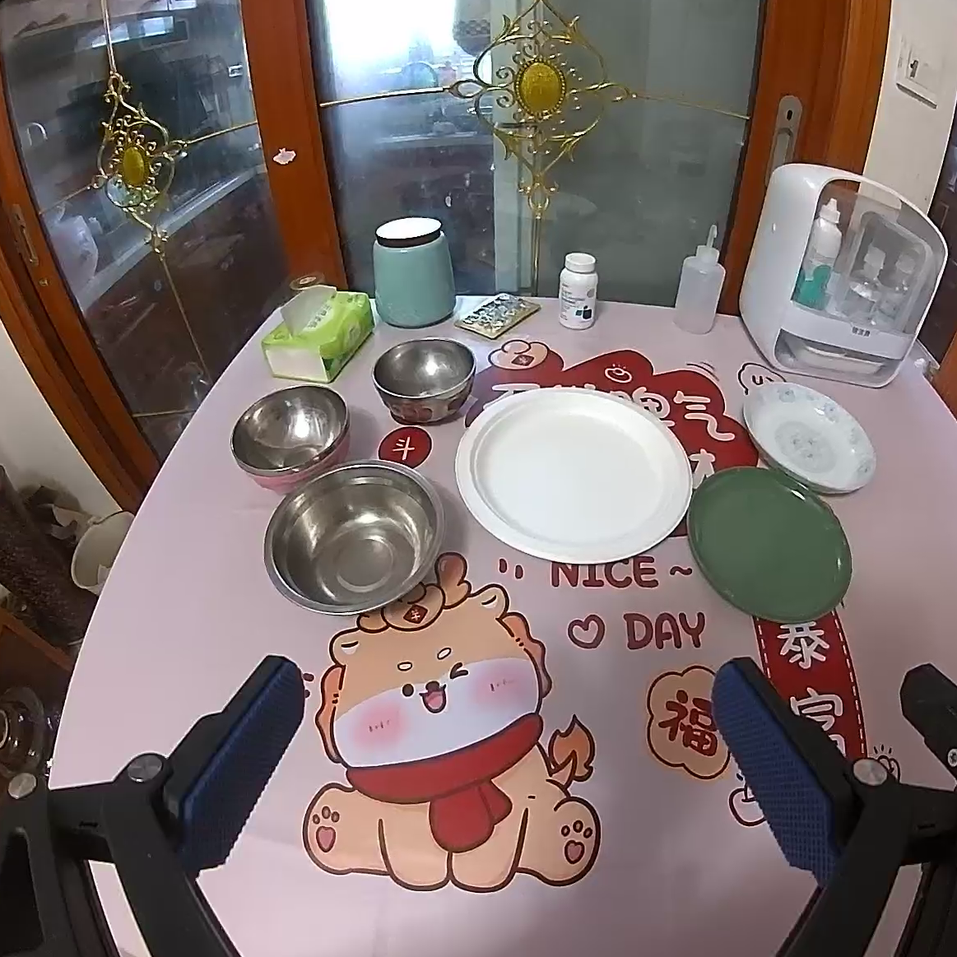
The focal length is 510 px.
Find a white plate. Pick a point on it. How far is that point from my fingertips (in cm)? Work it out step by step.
Where the fingertips would meet: at (501, 652), depth ≈ 13.1 cm
White plate: at (577, 477), depth ≈ 49.1 cm
Forward = object depth - fingertip depth = 49.1 - 13.1 = 36.0 cm
Right of the fingertips ≈ 7.3 cm
Down from the fingertips ≈ -7.7 cm
Total distance = √(forward² + right² + down²) = √(36.0² + 7.3² + (-7.7)²) = 37.5 cm
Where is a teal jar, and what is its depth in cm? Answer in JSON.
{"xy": [412, 257], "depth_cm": 58.3}
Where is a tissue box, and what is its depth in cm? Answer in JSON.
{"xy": [325, 325], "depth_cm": 58.0}
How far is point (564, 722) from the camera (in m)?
0.350
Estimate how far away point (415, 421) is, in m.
0.524
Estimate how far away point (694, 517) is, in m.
0.442
